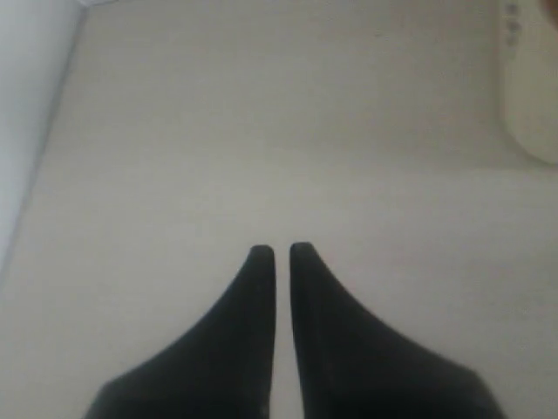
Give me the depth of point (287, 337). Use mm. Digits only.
85
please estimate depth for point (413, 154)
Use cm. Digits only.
36.3
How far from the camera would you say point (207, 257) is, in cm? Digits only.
38.3
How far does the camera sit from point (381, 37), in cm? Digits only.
41.7
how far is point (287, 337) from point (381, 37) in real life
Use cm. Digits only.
38.8
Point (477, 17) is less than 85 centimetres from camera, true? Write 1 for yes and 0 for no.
1
